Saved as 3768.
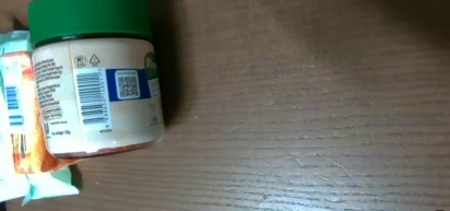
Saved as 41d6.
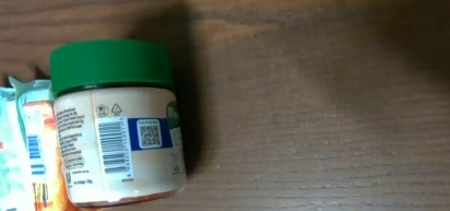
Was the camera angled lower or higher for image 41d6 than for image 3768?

Higher

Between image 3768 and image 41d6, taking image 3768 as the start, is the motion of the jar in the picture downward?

Yes

